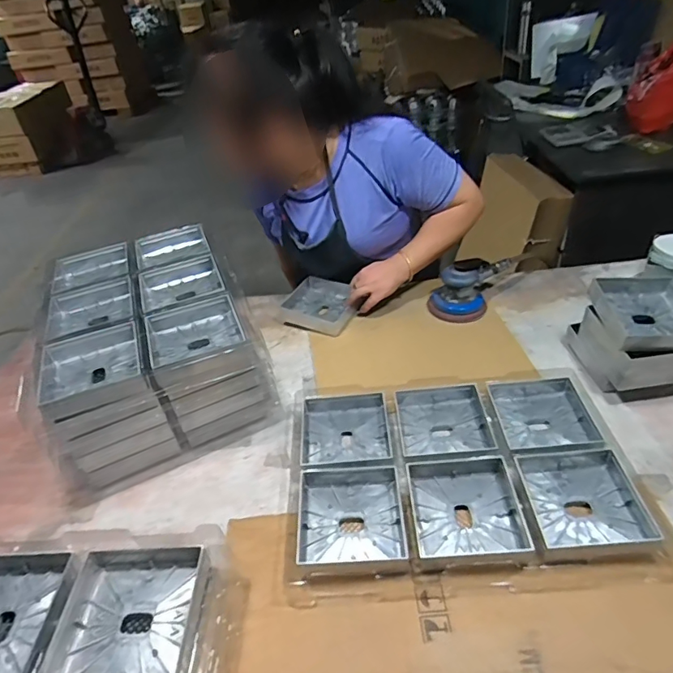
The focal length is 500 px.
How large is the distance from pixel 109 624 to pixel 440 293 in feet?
2.655

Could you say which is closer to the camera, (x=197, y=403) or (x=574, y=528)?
(x=574, y=528)

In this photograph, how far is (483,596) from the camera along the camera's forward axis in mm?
584

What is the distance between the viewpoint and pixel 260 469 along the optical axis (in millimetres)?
757

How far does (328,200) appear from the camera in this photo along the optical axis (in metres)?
1.021

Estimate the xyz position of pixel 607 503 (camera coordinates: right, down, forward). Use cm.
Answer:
(35.8, 22.0, 65.8)

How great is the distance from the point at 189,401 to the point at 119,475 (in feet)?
0.540

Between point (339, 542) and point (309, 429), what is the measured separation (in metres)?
0.209

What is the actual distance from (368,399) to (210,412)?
25.9 cm

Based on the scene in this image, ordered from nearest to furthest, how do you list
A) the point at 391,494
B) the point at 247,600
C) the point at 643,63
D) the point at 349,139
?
the point at 247,600
the point at 391,494
the point at 349,139
the point at 643,63

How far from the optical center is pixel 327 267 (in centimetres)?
107.4

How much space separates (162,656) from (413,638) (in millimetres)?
267

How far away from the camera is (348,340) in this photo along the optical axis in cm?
104.8

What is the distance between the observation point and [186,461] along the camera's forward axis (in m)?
0.815

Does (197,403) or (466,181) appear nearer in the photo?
(197,403)

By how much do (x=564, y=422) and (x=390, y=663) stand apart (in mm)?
445

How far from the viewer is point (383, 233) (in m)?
1.051

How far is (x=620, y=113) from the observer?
2295 millimetres

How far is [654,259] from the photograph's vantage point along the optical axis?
3.380 feet

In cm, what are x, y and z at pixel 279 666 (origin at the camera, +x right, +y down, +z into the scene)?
(-6.2, 36.0, 54.2)

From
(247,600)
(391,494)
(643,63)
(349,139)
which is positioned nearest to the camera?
(247,600)

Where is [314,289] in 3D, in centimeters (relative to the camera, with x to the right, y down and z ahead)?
(-5.3, -11.2, 118.1)
